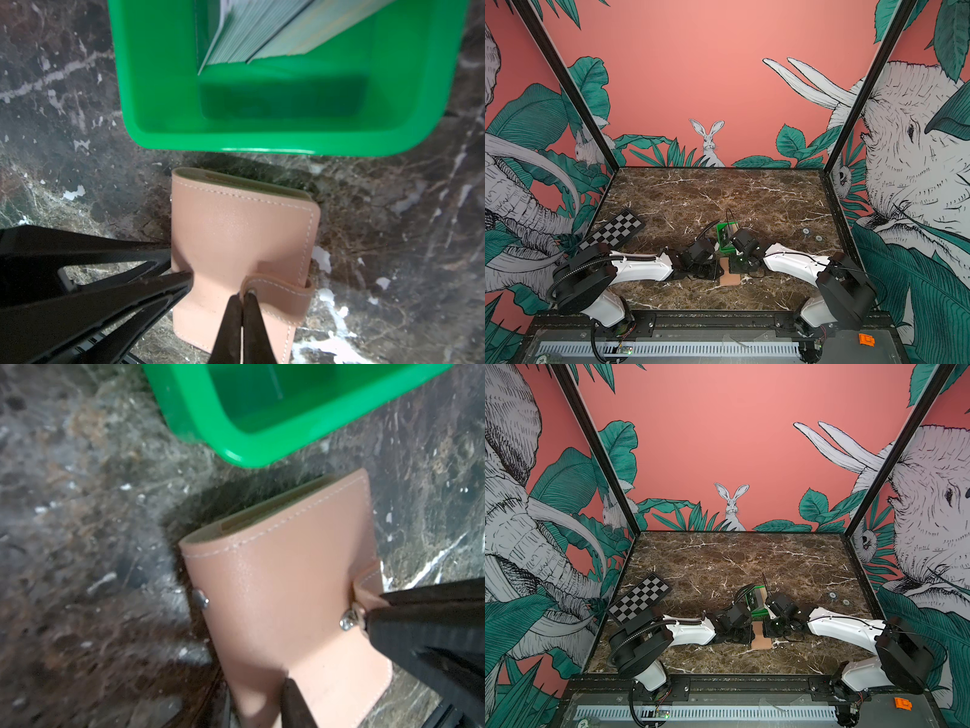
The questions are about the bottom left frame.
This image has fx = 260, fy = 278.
How far is it from the fingertips to the metal snap near 346,621, in cm? Answer: 4.5
distance gripper fingertips→the holder near 275,593, in cm? Answer: 3.9
